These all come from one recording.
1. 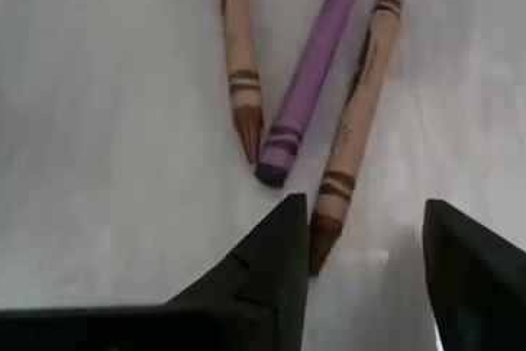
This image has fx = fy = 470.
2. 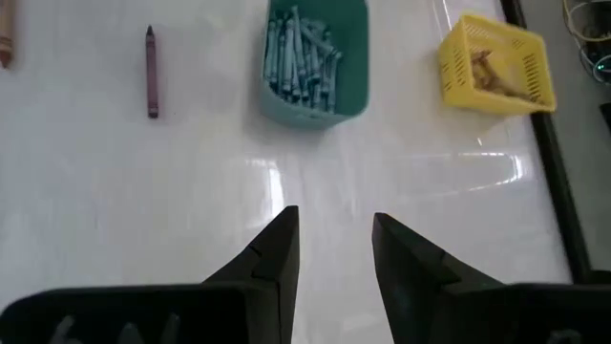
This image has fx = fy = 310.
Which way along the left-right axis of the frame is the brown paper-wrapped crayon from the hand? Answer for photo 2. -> left
